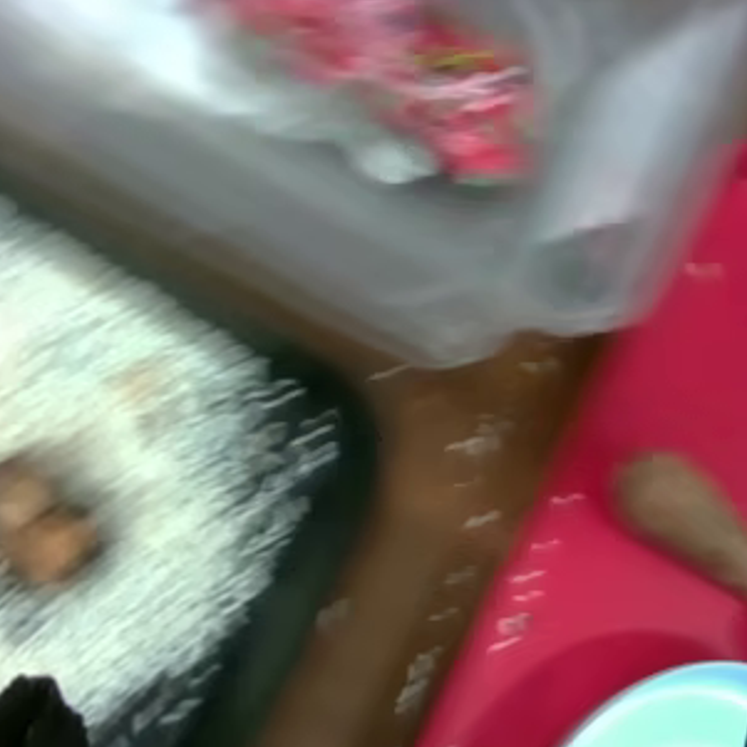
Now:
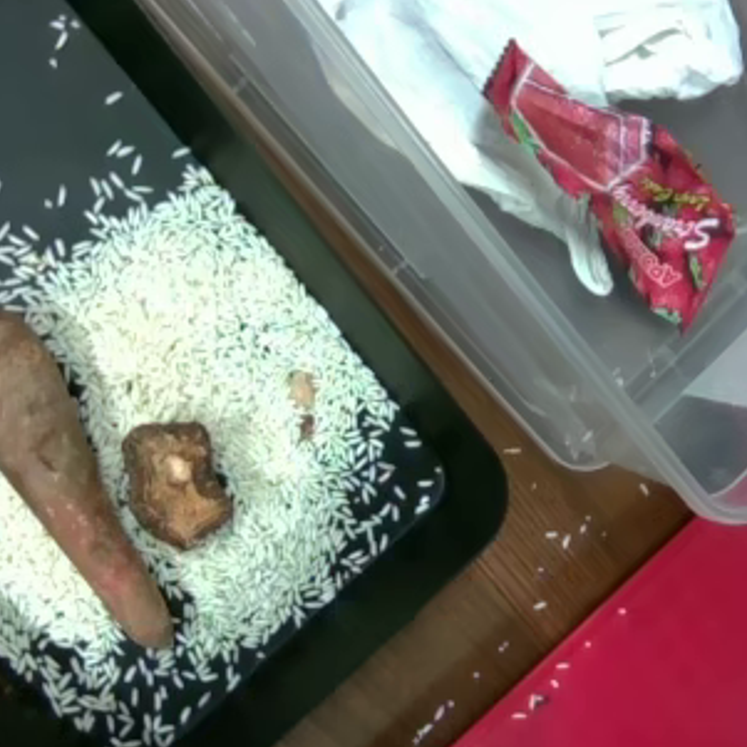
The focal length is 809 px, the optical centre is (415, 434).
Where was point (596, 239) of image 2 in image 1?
[379, 130]
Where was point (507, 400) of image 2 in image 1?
[353, 326]
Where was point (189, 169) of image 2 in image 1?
out of view
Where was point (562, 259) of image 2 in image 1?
[343, 162]
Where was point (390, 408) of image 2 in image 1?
[234, 376]
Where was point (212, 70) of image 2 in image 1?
out of view
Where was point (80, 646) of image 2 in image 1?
out of view
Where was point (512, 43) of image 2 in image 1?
out of view
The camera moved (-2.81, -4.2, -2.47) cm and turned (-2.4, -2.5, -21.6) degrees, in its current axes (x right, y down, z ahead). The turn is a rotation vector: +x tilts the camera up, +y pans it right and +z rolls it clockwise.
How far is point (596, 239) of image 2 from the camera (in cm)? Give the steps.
Match in image 1: (379, 130)
Lens distortion: small
With the camera's turn undone = (379, 130) rotated by (2.4, 2.5, 21.6) degrees = (536, 106)
Disparity in y = 106 - 239 = -133 px
Pixels from centre = 106 - 434 = -328 px
Depth = (focal length * move down - pixels from centre * move ahead) / disparity = (809 * (-4.2) - (-328) * (-2.47)) / (-133) = (-3397.8 - 810.16) / (-133) = -4207.96 / (-133) = 31.6 cm
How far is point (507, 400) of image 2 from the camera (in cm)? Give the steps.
Match in image 1: (353, 326)
Lens distortion: small
With the camera's turn undone = (353, 326) rotated by (2.4, 2.5, 21.6) degrees = (438, 283)
Disparity in y = 283 - 400 = -117 px
Pixels from centre = 283 - 434 = -151 px
Depth = (focal length * move down - pixels from centre * move ahead) / disparity = (809 * (-4.2) - (-151) * (-2.47)) / (-117) = (-3397.8 - 372.97) / (-117) = -3770.77 / (-117) = 32.2 cm
